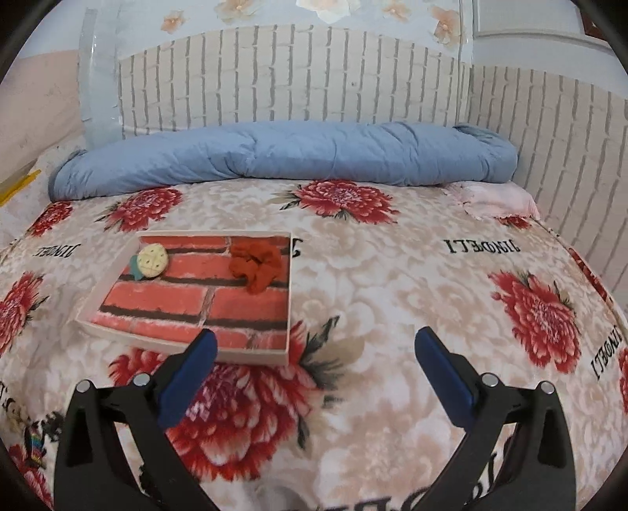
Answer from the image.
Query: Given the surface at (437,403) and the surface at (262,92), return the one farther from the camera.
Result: the surface at (262,92)
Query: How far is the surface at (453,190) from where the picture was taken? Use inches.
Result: 28.1 in
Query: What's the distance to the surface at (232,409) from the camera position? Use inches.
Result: 8.4 in
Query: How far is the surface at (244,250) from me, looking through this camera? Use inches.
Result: 15.0 in
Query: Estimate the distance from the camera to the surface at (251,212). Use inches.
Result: 21.2 in
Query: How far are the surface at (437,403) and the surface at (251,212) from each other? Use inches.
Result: 20.1 in
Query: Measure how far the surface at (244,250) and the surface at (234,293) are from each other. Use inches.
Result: 3.0 in
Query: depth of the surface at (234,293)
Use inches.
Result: 13.5 in
